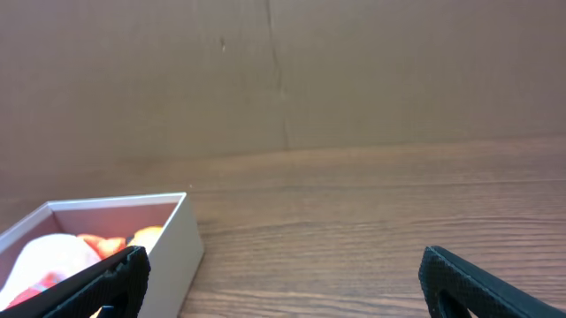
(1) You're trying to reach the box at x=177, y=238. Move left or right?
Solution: Left.
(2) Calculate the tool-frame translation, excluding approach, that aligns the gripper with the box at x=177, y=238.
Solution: 0.112 m to the left; 0.136 m down.
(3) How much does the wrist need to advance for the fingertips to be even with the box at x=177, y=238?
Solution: 0.171 m.
